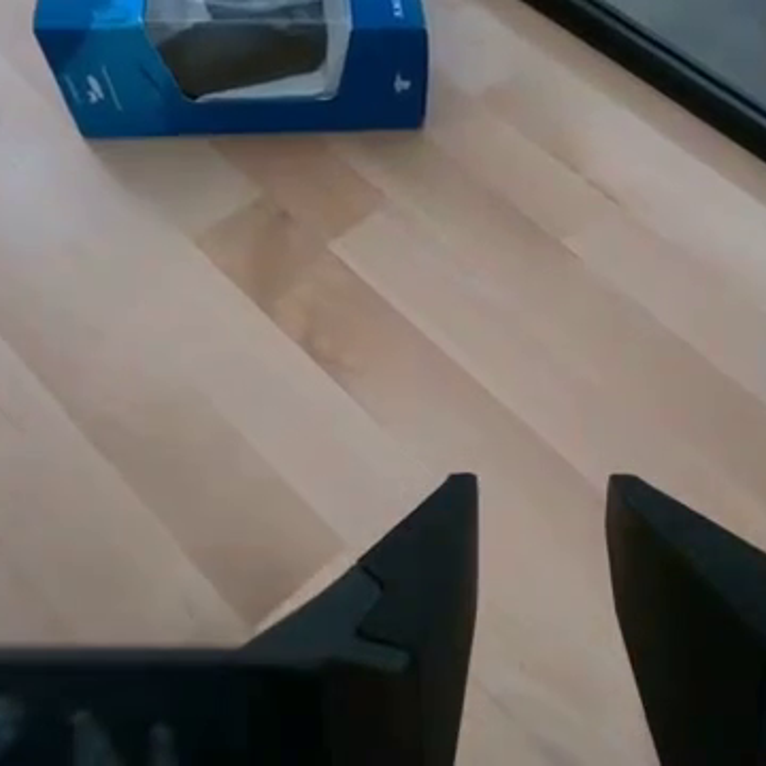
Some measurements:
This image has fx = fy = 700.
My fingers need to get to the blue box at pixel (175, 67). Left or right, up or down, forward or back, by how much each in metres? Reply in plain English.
Approximately 0.166 meters to the left, 0.082 meters up and 0.286 meters forward.
